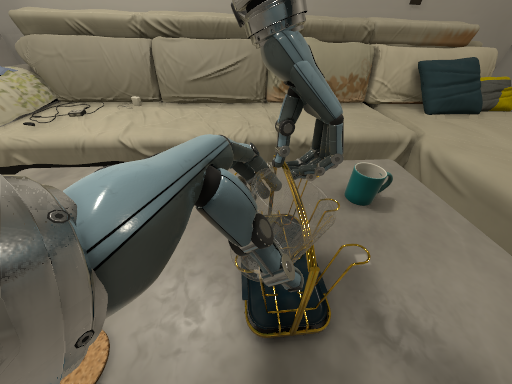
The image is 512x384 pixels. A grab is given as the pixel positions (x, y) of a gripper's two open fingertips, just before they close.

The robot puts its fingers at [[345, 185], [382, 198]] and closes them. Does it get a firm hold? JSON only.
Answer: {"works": false, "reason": "slips"}

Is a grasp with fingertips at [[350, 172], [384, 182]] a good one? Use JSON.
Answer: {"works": true}

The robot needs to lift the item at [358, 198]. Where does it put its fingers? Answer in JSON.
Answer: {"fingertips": [[349, 174], [384, 186]]}

